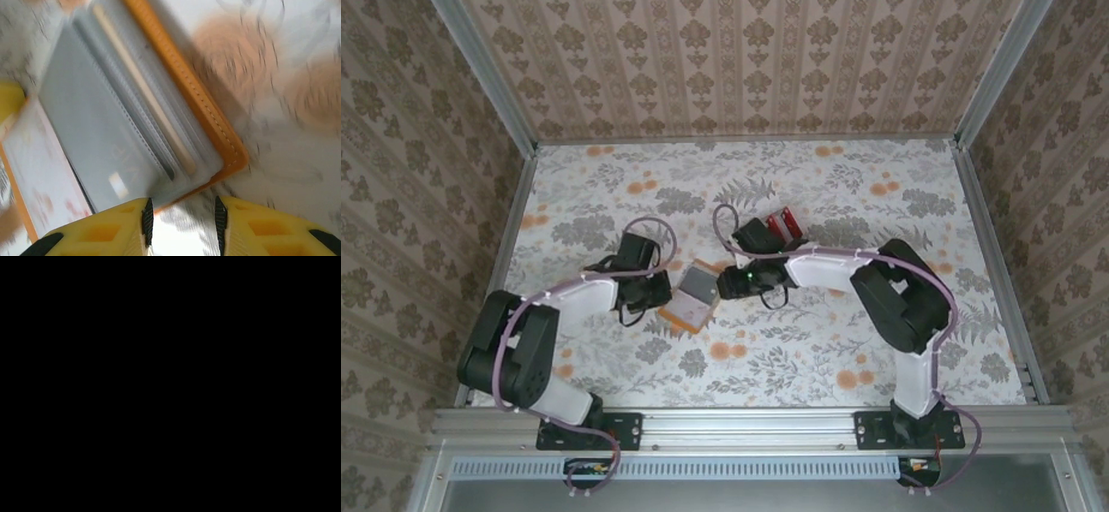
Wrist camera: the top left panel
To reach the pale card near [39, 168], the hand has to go left.
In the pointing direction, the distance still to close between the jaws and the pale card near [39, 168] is 48 mm.
